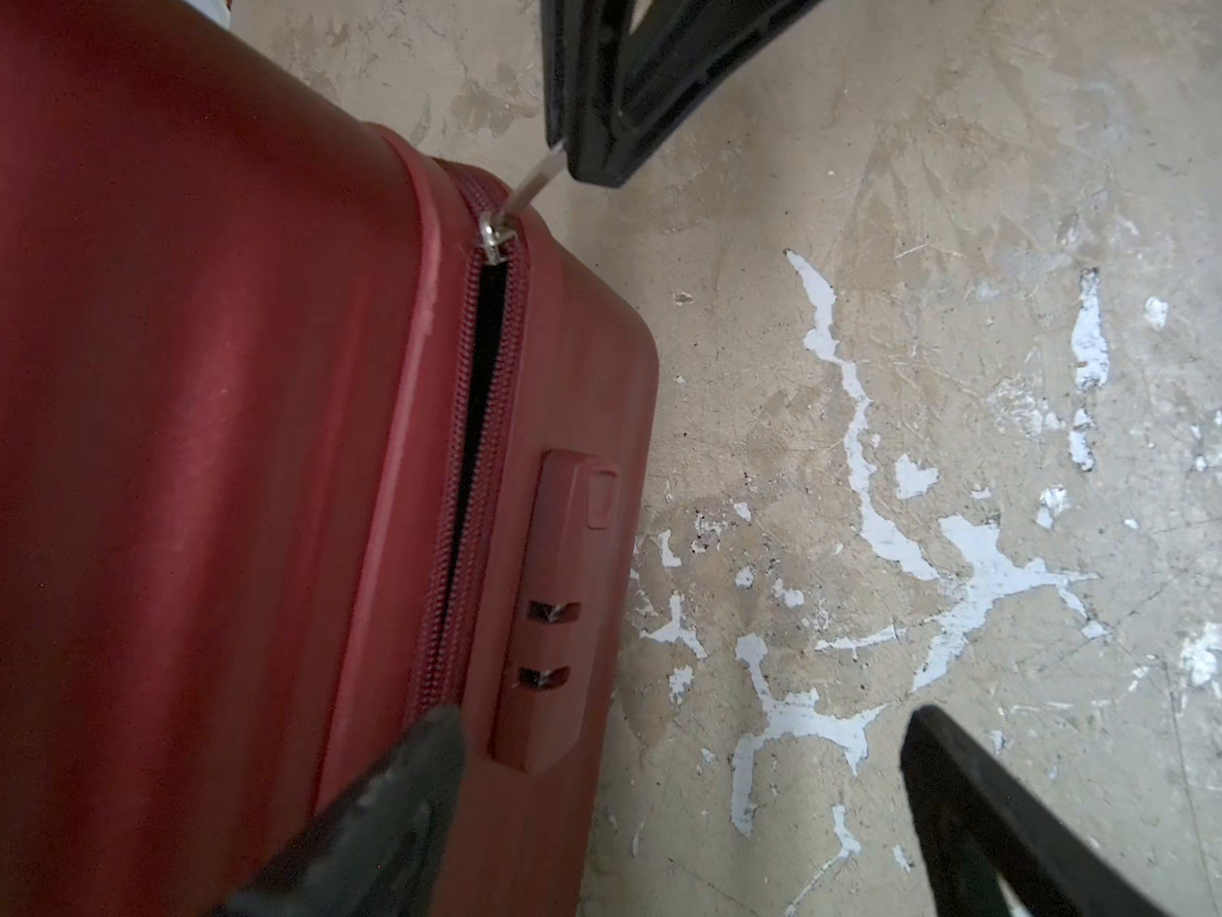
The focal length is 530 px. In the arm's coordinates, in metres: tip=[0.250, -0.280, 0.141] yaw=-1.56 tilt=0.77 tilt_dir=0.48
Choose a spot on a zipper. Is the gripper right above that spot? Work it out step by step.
Zipper: at (495, 290)
Spot straight below the gripper: (816, 638)
Gap right in the image ~ -0.054 m
Gap up in the image ~ 0.095 m
Image right, in the arm's axes = (cos(yaw), sin(yaw)) = (cos(-1.56), sin(-1.56)) = (0.011, -1.000)
Image up, in the arm's axes = (-sin(yaw), cos(yaw)) = (1.000, 0.011)
Move = gap right * image right + gap up * image up = -0.054 * (0.011, -1.000) + 0.095 * (1.000, 0.011) = (0.094, 0.055) m
Goal = tip + move = (0.250, -0.280) + (0.094, 0.055) = (0.344, -0.225) m
Distance to move = sqrt(0.094**2 + 0.055**2) = 0.109 m
Lined up (within 0.02 m)? 0.109 >= 0.02, so no
